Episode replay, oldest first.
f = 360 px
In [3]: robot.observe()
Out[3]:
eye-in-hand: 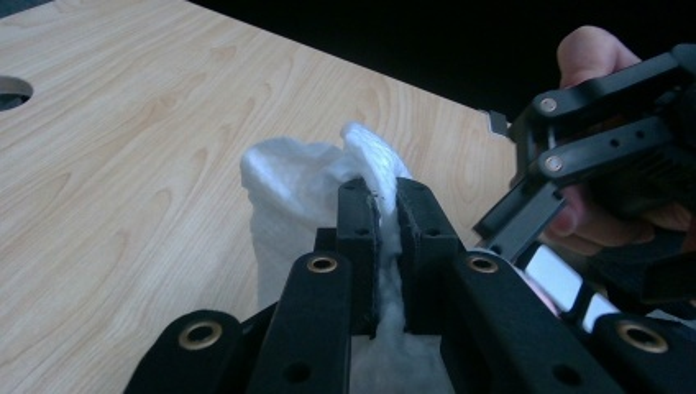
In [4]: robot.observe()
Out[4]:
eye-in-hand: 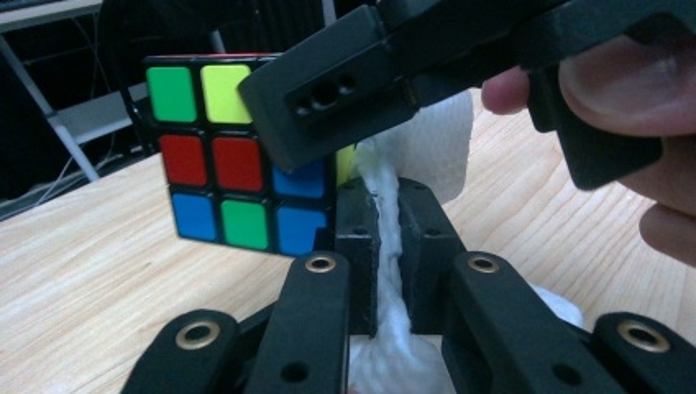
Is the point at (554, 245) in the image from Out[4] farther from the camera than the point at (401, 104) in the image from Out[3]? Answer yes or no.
no
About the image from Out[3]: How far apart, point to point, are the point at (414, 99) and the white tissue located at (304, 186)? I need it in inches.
12.7 in
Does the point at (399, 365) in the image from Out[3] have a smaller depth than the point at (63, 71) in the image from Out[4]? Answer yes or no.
yes
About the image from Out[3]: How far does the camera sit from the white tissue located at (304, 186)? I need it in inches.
4.9 in
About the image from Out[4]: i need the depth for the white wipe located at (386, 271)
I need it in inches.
3.5 in
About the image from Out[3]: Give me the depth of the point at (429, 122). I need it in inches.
15.3 in
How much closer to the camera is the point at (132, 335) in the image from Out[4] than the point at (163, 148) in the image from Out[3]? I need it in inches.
2.7 in
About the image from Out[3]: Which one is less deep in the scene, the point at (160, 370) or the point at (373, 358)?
the point at (160, 370)
